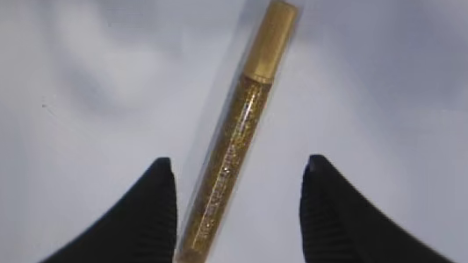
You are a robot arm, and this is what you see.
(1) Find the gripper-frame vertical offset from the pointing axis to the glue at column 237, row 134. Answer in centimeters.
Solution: 2 cm down
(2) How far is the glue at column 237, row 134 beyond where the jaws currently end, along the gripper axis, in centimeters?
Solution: 5 cm
